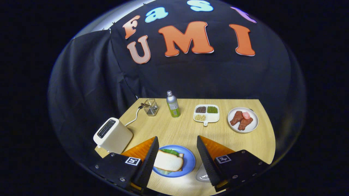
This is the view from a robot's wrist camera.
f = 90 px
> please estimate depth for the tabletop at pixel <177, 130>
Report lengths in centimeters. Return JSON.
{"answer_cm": 48.0}
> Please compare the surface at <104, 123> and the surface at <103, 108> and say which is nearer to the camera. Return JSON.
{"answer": "surface at <104, 123>"}
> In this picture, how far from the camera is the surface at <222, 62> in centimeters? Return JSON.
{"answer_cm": 48.9}
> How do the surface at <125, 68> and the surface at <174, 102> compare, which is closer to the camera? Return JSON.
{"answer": "surface at <174, 102>"}
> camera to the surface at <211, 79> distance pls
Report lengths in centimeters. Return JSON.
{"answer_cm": 60.9}
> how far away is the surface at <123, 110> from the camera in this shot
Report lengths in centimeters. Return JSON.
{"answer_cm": 102.3}
